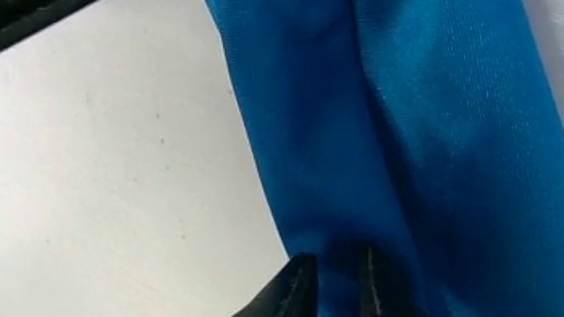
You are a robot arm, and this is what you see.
If you want to line up with the cloth at (387, 71), is it a left or a right move? Reply in plain English.
Answer: My answer: right.
Report the depth value at the cloth at (387, 71). Answer in cm. Reply in plain English.
Answer: The depth is 13.7cm.
